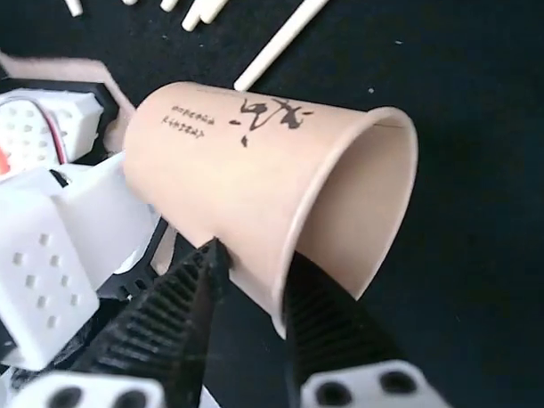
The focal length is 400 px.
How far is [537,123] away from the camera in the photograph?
14.9 cm

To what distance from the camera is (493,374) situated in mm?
218

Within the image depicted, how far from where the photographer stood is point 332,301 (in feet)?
0.341

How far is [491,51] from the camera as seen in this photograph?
14.3 centimetres

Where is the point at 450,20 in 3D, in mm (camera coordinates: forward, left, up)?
(141, -62, 64)

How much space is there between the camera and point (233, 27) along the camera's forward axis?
176 millimetres

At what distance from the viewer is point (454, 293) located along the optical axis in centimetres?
19.8

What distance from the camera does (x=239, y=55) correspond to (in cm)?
18.2

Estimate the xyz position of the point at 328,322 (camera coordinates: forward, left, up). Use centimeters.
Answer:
(9.8, -1.4, -2.8)

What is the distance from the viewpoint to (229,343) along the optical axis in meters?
0.290

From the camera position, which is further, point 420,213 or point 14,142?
point 14,142

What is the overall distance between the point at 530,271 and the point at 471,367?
0.231ft

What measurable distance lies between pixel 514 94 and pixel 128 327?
0.147m

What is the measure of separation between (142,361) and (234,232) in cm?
4.7

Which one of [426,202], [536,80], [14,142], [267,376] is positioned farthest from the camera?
[267,376]

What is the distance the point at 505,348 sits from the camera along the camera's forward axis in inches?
8.12

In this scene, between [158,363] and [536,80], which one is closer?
[158,363]

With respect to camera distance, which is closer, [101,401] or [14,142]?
[101,401]

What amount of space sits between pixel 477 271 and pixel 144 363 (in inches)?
6.23

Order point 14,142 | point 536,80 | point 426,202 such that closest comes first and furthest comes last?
point 536,80
point 426,202
point 14,142

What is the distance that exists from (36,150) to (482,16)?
0.726ft

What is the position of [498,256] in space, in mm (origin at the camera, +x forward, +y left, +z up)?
(181, -99, -23)
